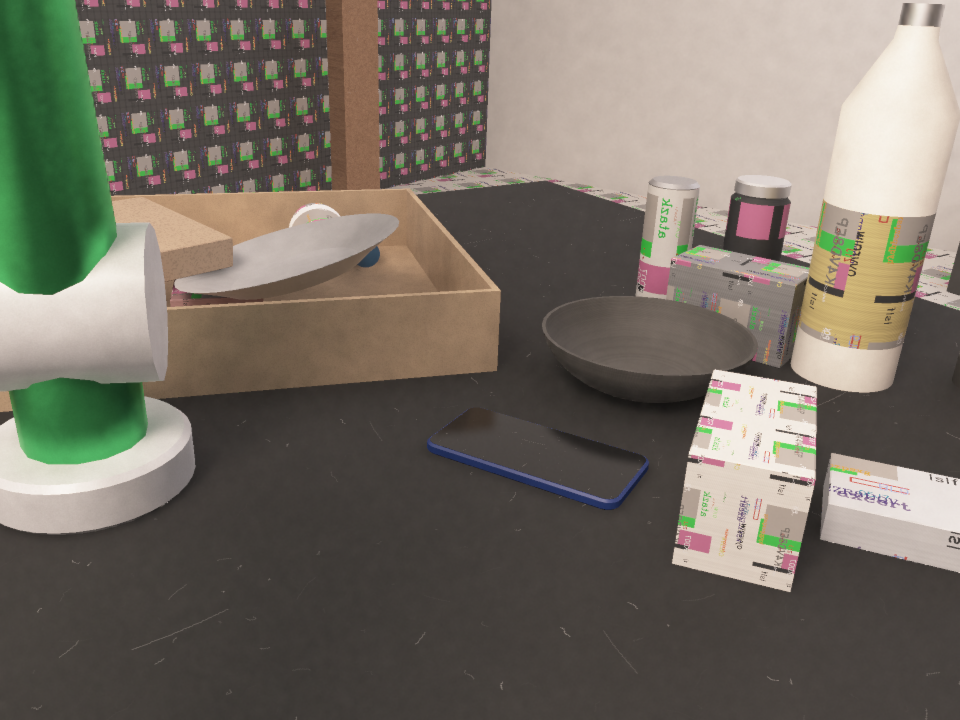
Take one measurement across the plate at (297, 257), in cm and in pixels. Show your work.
Physical size ~ 20.0 cm
Endpoints: (182, 290), (394, 230)
Size in the image = sqrt((394 - 182)**2 + (290 - 230)**2) = 220 px
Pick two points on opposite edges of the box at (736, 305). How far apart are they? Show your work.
Physical size ~ 12.3 cm
Endpoints: (667, 291), (798, 318)
Size in the image = sqrt((798 - 667)**2 + (318 - 291)**2) = 134 px
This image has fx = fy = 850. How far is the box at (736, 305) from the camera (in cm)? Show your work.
Distance = focal length * physical size / size in the image = 850 * 12.3 / 134 = 78.0 cm
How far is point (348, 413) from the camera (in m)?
0.667
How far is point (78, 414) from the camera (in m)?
0.507
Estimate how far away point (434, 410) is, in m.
0.677
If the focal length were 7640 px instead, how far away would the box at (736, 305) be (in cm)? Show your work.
Distance = focal length * physical size / size in the image = 7640 * 12.3 / 134 = 701.3 cm
